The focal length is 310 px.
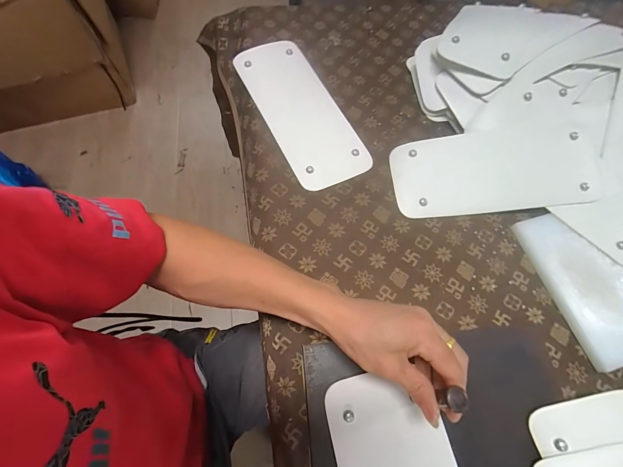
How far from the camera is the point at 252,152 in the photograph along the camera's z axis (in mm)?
476

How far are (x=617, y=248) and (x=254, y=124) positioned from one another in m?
0.544

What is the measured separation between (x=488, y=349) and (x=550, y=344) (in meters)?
0.080

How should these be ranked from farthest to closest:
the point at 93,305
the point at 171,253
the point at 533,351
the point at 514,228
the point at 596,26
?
the point at 596,26 → the point at 514,228 → the point at 533,351 → the point at 171,253 → the point at 93,305

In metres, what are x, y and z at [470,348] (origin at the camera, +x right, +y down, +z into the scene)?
(0.196, 0.141, 0.383)

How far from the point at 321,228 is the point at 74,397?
0.305 meters

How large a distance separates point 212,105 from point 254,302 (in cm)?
128.2

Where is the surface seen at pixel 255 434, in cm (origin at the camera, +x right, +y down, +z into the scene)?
(-16.7, 60.5, 93.7)

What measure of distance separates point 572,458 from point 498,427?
6.6cm

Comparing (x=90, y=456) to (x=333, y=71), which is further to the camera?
(x=333, y=71)

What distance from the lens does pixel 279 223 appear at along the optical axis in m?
0.427

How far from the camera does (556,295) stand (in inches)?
16.20

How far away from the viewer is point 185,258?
0.307 m

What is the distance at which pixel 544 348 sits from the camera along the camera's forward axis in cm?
38.6

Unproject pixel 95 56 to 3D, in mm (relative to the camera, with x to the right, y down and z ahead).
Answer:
(-768, -629, 1108)

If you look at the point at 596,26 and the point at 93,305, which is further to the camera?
the point at 596,26

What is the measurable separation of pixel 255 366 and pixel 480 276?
338 millimetres

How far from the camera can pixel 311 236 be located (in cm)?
42.4

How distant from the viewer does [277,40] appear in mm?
561

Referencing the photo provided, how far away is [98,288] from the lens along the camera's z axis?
252 millimetres

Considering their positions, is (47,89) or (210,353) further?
(47,89)

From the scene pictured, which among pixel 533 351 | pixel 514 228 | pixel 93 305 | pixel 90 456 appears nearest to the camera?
pixel 90 456

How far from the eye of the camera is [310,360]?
0.355m
